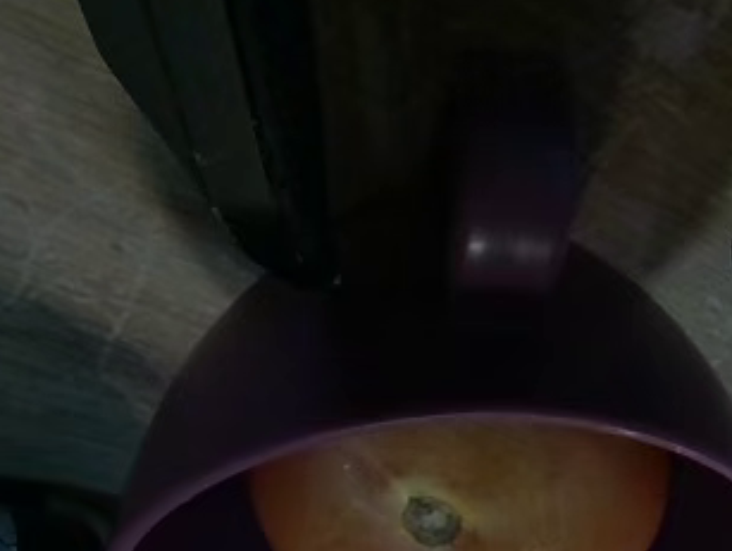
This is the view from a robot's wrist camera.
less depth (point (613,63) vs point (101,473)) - Point (613,63)
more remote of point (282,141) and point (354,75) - Point (354,75)
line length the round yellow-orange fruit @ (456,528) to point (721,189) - 2.5in
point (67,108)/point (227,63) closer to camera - Point (227,63)
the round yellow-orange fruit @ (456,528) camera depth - 5.3in
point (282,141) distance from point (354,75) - 1.9in
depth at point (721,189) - 5.6in
